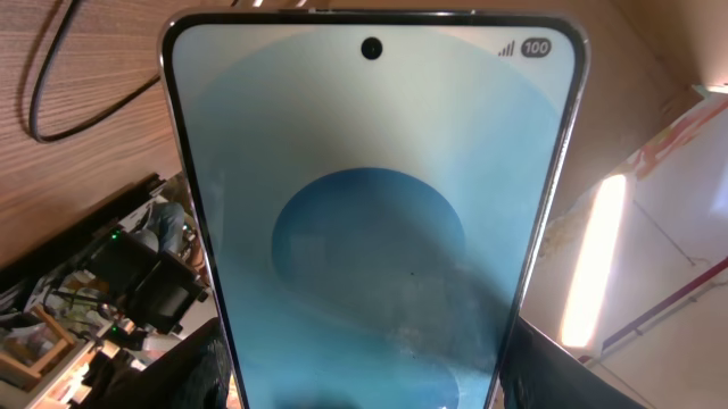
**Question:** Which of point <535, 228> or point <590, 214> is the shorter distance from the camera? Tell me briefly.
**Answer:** From the camera's viewpoint, the closer of point <535, 228> and point <590, 214> is point <535, 228>.

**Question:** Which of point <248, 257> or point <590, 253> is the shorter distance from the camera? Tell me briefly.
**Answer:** From the camera's viewpoint, the closer of point <248, 257> and point <590, 253> is point <248, 257>.

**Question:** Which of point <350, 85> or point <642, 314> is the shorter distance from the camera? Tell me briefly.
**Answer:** From the camera's viewpoint, the closer of point <350, 85> and point <642, 314> is point <350, 85>.

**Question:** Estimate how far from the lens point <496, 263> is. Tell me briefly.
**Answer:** The z-distance from the camera to point <496, 263> is 7.8 cm.

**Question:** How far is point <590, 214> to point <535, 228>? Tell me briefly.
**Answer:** The actual distance between point <590, 214> and point <535, 228> is close to 257.3 cm.

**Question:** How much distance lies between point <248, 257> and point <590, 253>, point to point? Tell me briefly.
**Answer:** The distance of point <248, 257> from point <590, 253> is about 253.1 cm.

